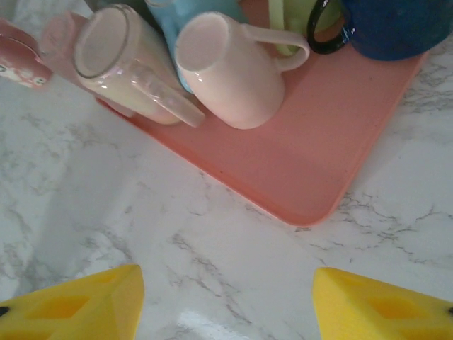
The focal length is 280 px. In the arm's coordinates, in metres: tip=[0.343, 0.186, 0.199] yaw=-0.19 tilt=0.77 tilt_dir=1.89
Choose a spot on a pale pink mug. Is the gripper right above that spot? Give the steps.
Pale pink mug: pixel (230, 67)
Where the gripper would land: (314, 251)
Error right in the image ≈ -0.040 m
Error up in the image ≈ 0.142 m
Image right, in the arm's axes = (cos(yaw), sin(yaw)) = (cos(-0.19), sin(-0.19)) = (0.982, -0.189)
Image up, in the arm's axes = (-sin(yaw), cos(yaw)) = (0.189, 0.982)
Move = error right * image right + error up * image up = -0.040 * (0.982, -0.189) + 0.142 * (0.189, 0.982) = (-0.012, 0.147) m
Target = tip + move = (0.343, 0.186) + (-0.012, 0.147) = (0.331, 0.333) m
Distance to move = sqrt((-0.012)^2 + 0.147^2) = 0.147 m
Lined up (within 0.02 m)? 0.147 >= 0.02, so no
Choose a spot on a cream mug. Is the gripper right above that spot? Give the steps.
Cream mug: pixel (124, 60)
Where the gripper would land: (314, 251)
Error right in the image ≈ -0.131 m
Error up in the image ≈ 0.162 m
Image right, in the arm's axes = (cos(yaw), sin(yaw)) = (cos(-0.19), sin(-0.19)) = (0.982, -0.189)
Image up, in the arm's axes = (-sin(yaw), cos(yaw)) = (0.189, 0.982)
Move = error right * image right + error up * image up = -0.131 * (0.982, -0.189) + 0.162 * (0.189, 0.982) = (-0.098, 0.184) m
Target = tip + move = (0.343, 0.186) + (-0.098, 0.184) = (0.245, 0.370) m
Distance to move = sqrt((-0.098)^2 + 0.184^2) = 0.208 m
Lined up (within 0.02 m)? 0.208 >= 0.02, so no
